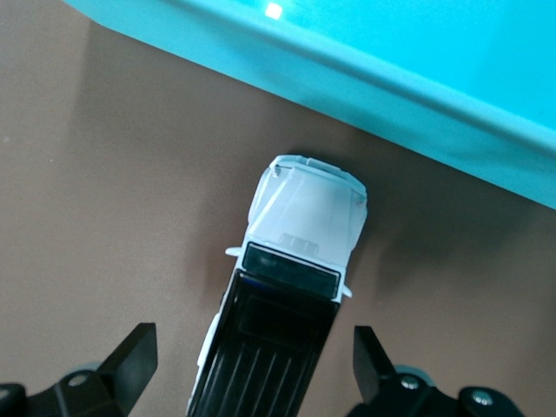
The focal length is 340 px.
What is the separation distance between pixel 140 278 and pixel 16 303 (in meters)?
0.072

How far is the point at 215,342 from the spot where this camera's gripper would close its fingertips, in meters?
0.036

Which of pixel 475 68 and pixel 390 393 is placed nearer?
pixel 390 393

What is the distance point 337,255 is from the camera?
0.143 metres

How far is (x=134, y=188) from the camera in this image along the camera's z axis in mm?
177

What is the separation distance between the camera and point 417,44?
164 millimetres

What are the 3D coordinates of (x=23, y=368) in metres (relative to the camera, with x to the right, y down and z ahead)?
(-0.145, 0.089, 0.188)

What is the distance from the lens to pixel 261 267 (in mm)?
136

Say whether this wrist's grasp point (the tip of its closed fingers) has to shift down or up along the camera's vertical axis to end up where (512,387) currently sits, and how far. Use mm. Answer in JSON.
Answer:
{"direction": "down", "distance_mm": 37}

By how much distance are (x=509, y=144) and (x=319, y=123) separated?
100mm

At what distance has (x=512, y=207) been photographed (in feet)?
0.563

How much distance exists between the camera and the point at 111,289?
0.597ft

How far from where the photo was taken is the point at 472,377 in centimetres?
18.1

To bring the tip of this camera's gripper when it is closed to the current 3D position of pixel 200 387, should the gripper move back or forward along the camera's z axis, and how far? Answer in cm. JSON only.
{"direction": "back", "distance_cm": 3.1}

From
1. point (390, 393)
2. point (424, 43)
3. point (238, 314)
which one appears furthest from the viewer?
point (424, 43)

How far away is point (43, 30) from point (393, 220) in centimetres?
20.4

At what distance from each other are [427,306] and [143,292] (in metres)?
0.153

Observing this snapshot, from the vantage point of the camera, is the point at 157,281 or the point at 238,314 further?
the point at 157,281

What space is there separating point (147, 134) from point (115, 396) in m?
0.120

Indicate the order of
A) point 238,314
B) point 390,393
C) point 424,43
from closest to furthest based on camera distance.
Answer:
point 390,393 < point 238,314 < point 424,43

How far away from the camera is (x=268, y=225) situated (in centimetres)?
14.3

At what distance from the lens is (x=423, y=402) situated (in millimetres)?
96

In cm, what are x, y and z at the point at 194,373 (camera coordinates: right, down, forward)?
(-4.8, 9.1, 18.5)

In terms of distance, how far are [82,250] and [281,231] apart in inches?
4.53

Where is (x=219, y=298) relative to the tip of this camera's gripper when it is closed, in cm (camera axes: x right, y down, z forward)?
(-2.2, -1.2, 1.7)

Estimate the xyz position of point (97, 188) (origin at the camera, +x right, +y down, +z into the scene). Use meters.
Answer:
(-0.097, -0.011, 0.177)

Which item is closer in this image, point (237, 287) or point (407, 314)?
point (237, 287)
